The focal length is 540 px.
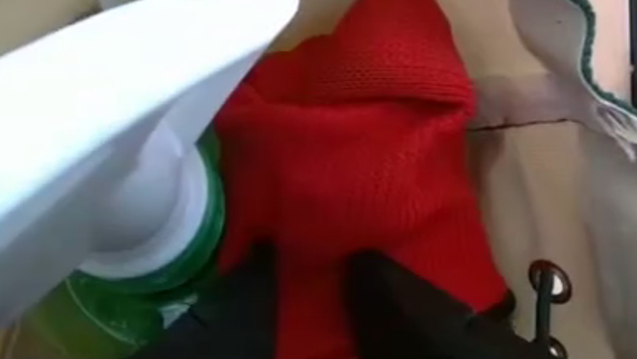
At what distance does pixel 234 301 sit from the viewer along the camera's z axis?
3.08 inches

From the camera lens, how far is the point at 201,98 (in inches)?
2.82

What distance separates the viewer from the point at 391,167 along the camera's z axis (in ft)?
0.319

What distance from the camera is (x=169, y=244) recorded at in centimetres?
9.0

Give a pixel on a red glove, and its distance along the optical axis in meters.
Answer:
[371,128], 0.098 meters

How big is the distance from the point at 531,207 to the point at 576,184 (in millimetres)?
11

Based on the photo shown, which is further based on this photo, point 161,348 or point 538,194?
point 538,194

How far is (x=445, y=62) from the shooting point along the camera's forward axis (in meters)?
0.101

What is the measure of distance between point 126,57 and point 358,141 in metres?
0.048

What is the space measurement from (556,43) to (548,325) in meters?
0.059

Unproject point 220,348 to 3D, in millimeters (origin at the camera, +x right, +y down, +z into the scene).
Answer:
(-12, 21, 65)

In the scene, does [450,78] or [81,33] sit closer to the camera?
[81,33]

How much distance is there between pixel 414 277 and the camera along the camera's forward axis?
90 mm

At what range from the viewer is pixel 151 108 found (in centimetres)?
6.1

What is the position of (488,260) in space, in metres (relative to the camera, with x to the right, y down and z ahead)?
(0.035, 0.017, 0.116)

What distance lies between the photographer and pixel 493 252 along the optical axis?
4.87 inches

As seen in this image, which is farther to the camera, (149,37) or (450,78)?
(450,78)
